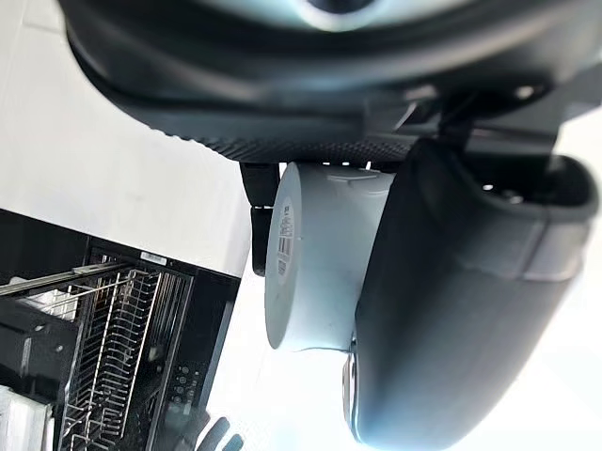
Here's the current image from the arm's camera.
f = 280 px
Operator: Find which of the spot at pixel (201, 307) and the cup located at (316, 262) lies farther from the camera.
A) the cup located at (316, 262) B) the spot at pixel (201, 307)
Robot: B
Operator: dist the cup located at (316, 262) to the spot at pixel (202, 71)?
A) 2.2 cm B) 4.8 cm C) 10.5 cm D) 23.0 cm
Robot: B
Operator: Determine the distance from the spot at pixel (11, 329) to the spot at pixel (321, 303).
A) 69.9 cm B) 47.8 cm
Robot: B
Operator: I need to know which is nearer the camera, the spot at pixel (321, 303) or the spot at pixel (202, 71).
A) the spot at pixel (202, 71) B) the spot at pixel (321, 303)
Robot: A
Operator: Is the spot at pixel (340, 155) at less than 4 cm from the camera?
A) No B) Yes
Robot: A
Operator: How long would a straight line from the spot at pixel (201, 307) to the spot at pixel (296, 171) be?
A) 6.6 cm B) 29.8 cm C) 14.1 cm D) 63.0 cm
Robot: D
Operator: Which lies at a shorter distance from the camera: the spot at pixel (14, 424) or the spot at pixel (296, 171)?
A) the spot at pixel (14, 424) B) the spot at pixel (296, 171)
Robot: B
